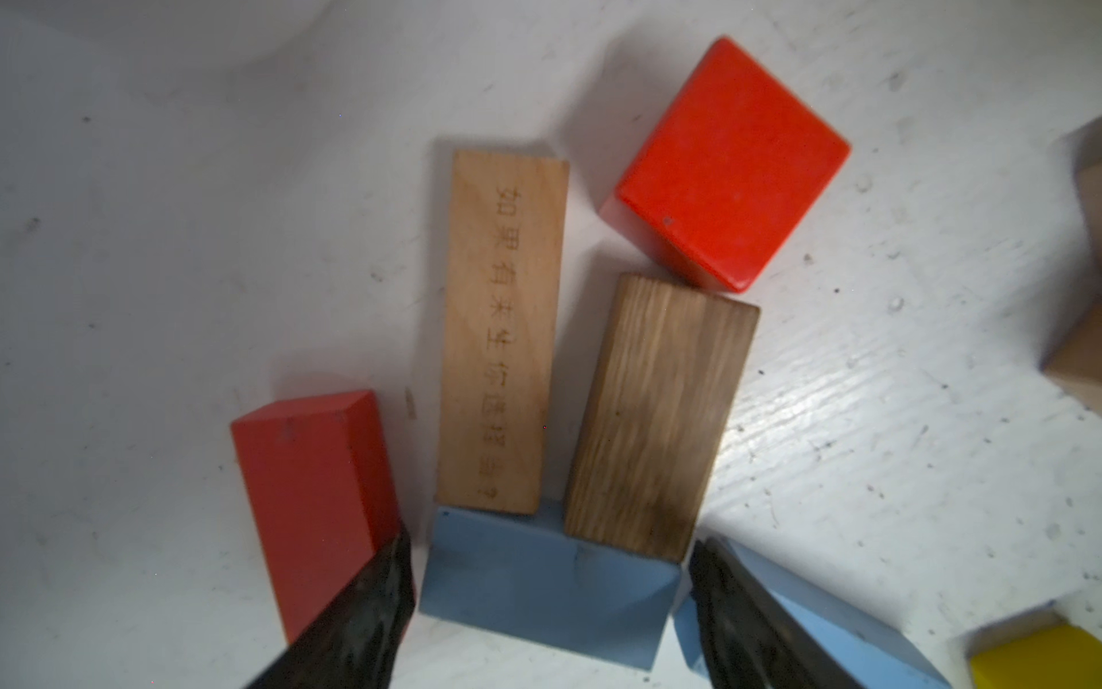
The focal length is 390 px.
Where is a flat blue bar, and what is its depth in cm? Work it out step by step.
Location: (537, 590)
Opposite edges: (430, 542), (671, 604)
Size in the image = √((671 − 430)² + (604 − 542)²) = 249 px
Actual size ≈ 6.0 cm
Distance = focal length × actual size ÷ size in the image = 390 × 6.0 ÷ 249 = 9.4 cm
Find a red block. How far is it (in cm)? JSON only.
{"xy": [315, 508], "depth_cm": 9.3}
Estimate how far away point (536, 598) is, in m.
0.095
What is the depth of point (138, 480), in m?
0.109
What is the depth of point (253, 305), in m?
0.100
